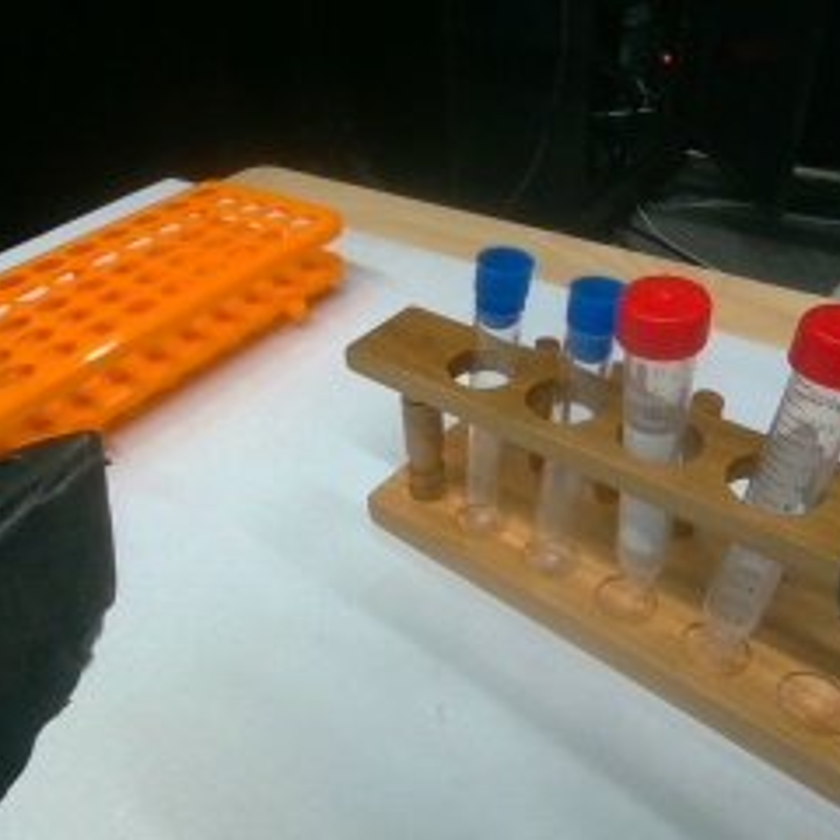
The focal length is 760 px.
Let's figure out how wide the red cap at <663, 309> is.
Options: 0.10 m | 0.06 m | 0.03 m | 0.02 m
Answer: 0.02 m
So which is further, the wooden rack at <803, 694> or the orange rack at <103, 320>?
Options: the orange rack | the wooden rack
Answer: the orange rack
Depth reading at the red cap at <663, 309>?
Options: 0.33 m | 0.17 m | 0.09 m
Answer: 0.17 m
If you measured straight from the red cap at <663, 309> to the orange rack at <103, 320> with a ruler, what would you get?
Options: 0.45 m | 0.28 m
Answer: 0.28 m
